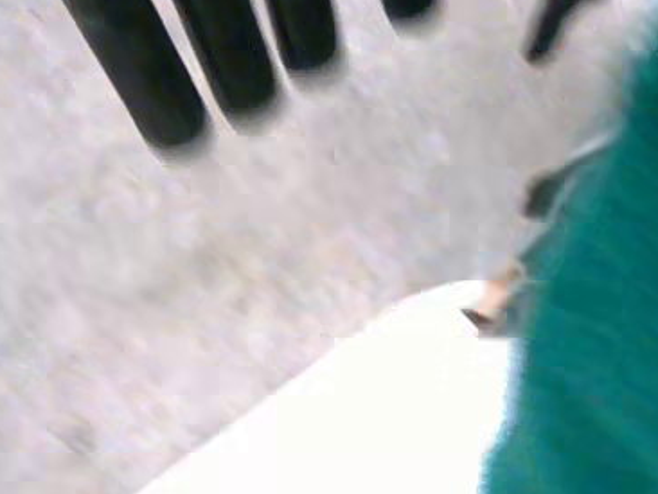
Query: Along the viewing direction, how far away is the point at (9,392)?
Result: Around 24.1 inches
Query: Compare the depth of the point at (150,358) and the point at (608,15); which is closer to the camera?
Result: The point at (150,358)
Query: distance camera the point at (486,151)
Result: Around 42.9 inches
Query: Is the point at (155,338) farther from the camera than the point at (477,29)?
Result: No
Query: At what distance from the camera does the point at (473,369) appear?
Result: Around 21.9 inches
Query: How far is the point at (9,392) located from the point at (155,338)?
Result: Around 5.3 inches
